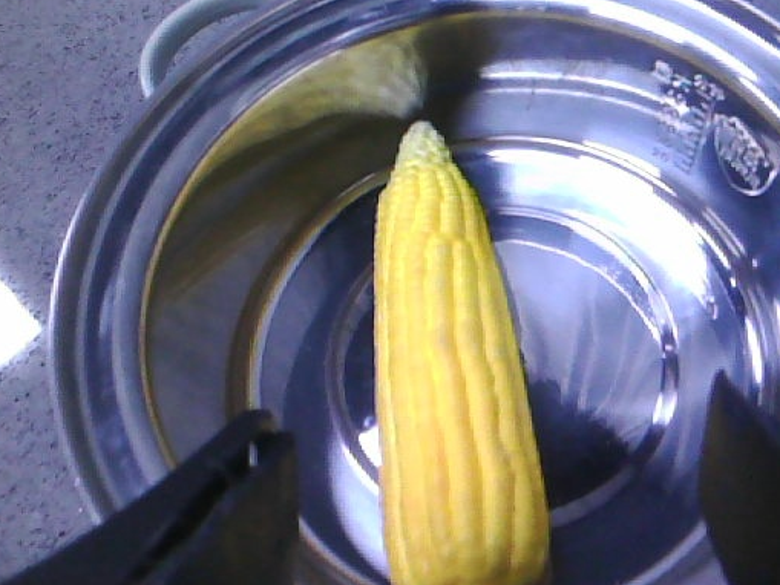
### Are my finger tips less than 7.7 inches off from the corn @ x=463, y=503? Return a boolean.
true

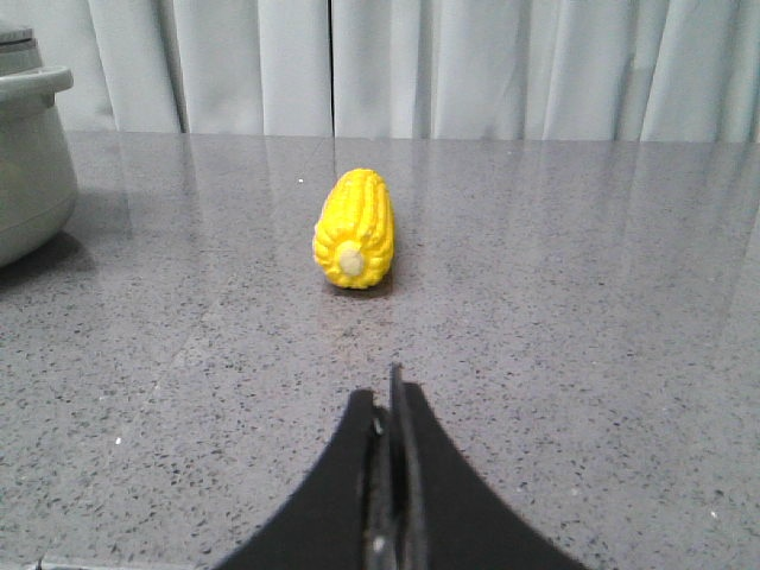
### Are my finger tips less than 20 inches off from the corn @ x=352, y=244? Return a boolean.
true

